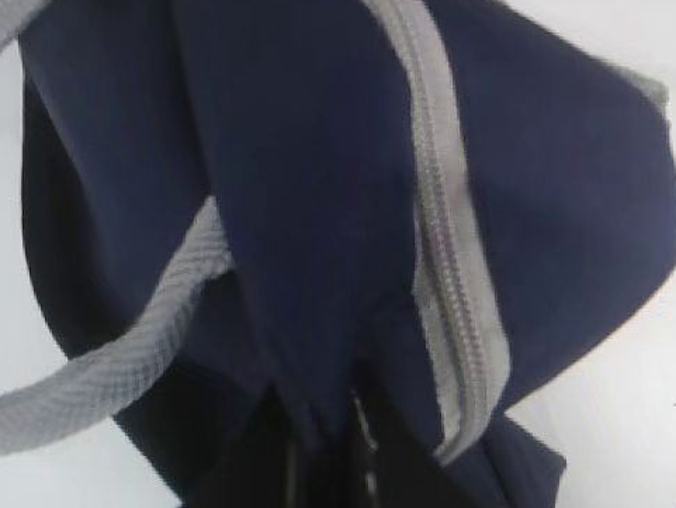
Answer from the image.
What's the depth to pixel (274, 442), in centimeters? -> From where the picture was taken, pixel (274, 442) is about 8.9 cm away.
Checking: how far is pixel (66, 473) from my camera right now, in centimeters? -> Pixel (66, 473) is at a depth of 37.8 cm.
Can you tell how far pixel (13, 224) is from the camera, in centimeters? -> Pixel (13, 224) has a depth from the camera of 39.1 cm.
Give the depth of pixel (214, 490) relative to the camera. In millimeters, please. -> Pixel (214, 490) sits 79 mm from the camera.
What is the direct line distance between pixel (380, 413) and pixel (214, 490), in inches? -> distance from pixel (380, 413) to pixel (214, 490) is roughly 1.1 in
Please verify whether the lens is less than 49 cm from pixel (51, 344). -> Yes
